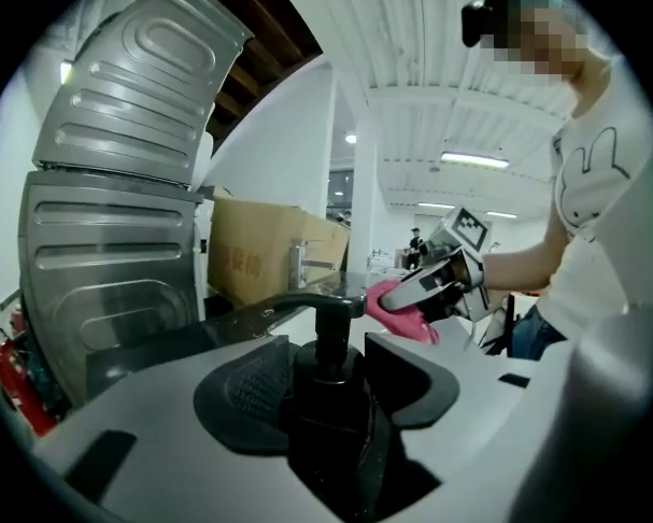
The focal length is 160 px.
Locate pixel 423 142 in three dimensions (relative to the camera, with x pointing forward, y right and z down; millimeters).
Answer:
(2132, 1652, -2025)

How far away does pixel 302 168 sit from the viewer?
1131 mm

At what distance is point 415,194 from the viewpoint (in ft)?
13.601

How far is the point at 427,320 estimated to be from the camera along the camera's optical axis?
0.212 meters

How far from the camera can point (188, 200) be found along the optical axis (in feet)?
1.282

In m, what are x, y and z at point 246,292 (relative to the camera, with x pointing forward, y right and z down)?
(0.599, -0.314, 0.122)

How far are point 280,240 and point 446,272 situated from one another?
0.477 m

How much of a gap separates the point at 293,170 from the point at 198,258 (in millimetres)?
1013

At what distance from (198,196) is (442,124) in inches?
116.04

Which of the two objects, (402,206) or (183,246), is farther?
(402,206)

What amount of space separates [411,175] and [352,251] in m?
3.086

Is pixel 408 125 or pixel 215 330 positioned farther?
pixel 408 125

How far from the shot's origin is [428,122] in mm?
1631

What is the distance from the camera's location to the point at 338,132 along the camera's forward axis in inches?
93.85

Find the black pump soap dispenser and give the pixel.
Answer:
(332, 413)

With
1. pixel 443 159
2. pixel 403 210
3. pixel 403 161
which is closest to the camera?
pixel 443 159

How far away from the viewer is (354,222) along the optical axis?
1855 millimetres

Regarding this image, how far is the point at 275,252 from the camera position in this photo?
1.767 feet
